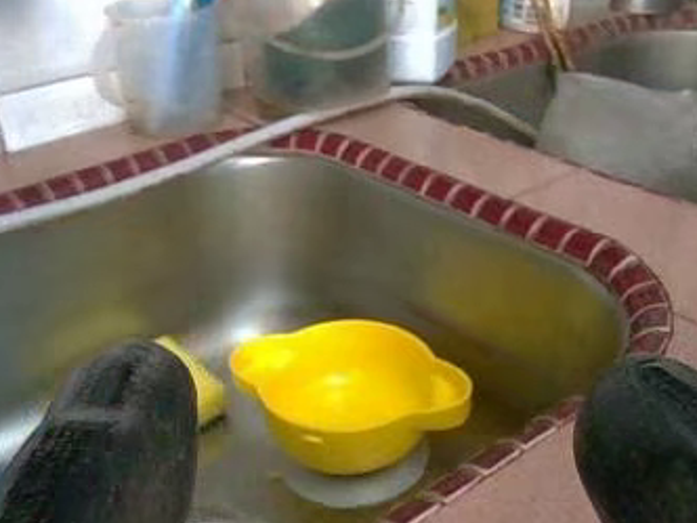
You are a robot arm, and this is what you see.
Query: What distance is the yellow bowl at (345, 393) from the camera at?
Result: 49.8 cm.
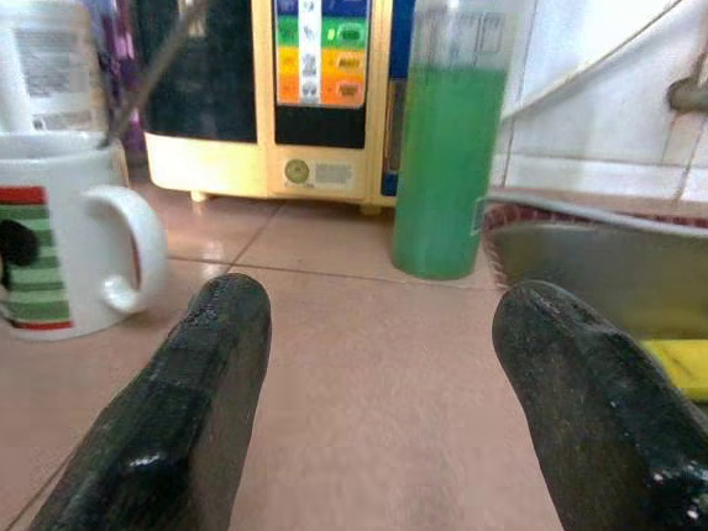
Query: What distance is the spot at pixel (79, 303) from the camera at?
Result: 24.0 cm.
